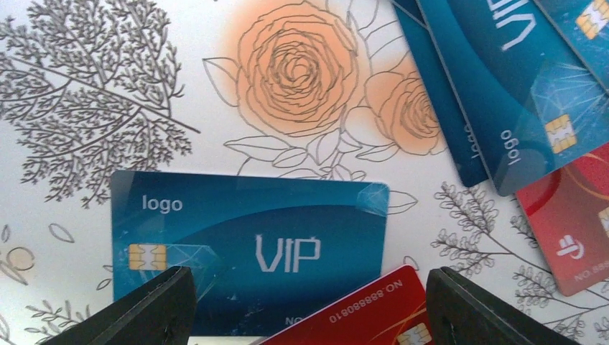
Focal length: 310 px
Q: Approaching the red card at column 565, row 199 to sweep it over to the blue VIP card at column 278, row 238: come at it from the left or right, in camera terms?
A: Right.
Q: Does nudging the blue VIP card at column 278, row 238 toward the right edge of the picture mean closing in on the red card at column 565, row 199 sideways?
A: Yes.
